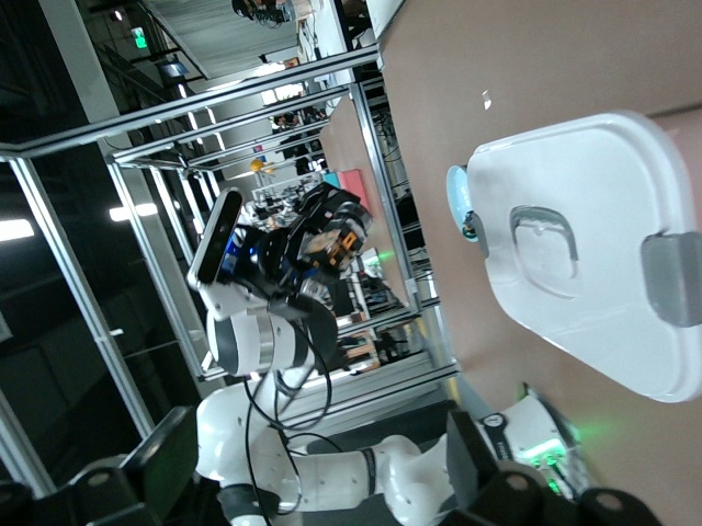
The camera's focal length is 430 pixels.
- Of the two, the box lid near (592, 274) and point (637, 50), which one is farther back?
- I think point (637, 50).
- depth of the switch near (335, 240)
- About 0.492 meters.
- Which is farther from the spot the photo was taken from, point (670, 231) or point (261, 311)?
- Point (261, 311) is the farther one.
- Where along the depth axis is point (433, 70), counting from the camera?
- Its depth is about 0.968 meters.
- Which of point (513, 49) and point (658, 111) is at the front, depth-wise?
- Point (658, 111) is closest.
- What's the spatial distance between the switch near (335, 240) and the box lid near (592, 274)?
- About 0.264 meters.
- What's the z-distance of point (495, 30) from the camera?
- 0.679 meters, roughly.
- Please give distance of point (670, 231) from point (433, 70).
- Best guess: 0.812 meters.
